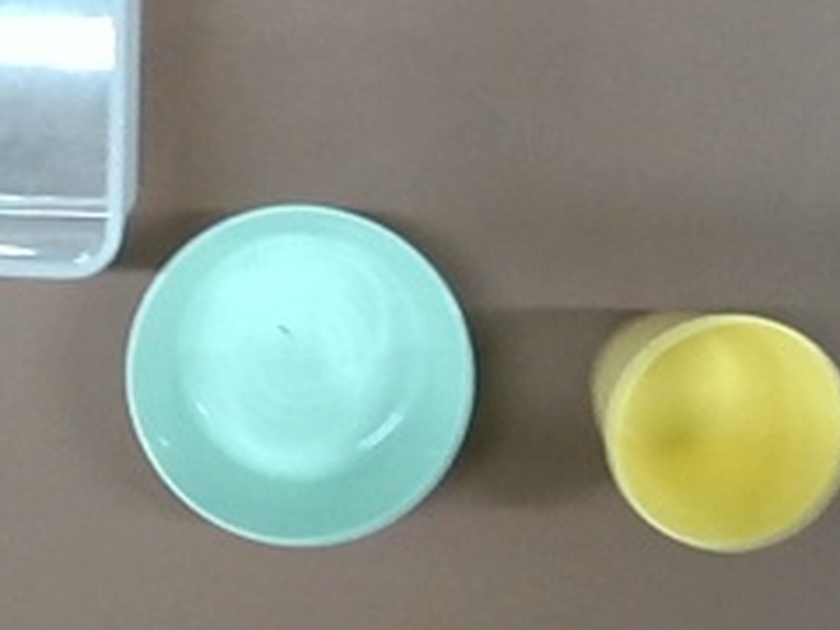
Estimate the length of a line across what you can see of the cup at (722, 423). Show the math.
Actual size ~ 8.0 cm
Endpoints: (722, 316), (722, 551)
Size in pixels = 551 - 316 = 235 px
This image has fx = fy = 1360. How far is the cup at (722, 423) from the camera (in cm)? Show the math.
Distance = focal length * actual size / size in pixels = 1360 * 8.0 / 235 = 46.3 cm
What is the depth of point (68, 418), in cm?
51.1
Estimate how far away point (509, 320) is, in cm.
50.9
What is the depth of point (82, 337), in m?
0.508
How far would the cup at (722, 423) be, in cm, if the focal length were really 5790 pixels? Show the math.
Distance = focal length * actual size / size in pixels = 5790 * 8.0 / 235 = 197.1 cm
